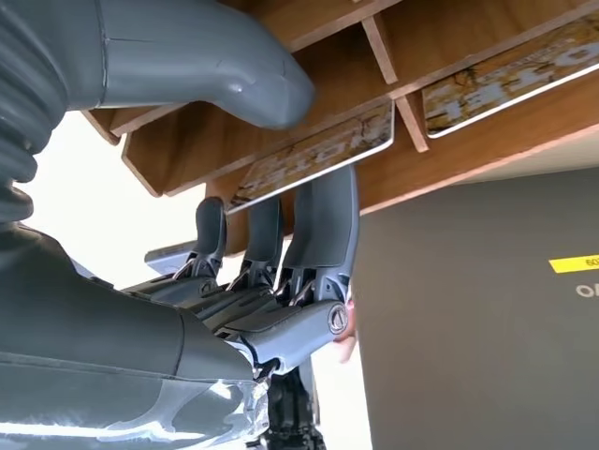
- Compute the depth of pixel (459, 317) in camera coordinates. Measure in inches.
- about 10.0 in
- depth from camera for pixel (490, 386)
Measure in inches.
- about 8.6 in
- Find the depth of pixel (419, 216). Measure in inches.
- about 13.0 in
- Estimate the real-world distance between pixel (445, 232) and pixel (495, 362). Measure in inches.
- about 4.4 in
- Is pixel (576, 274) nearer to the point the photo was taken from than pixel (572, 427)?
- no
- is pixel (445, 232) closer than 9 in to the camera
- no
- Where along the depth axis is pixel (495, 362), counting from the camera? Measure in inches.
- about 9.0 in
- If you stretched a string from pixel (576, 274) straight to pixel (419, 216), how long would it be? Measure in inches.
- about 4.6 in
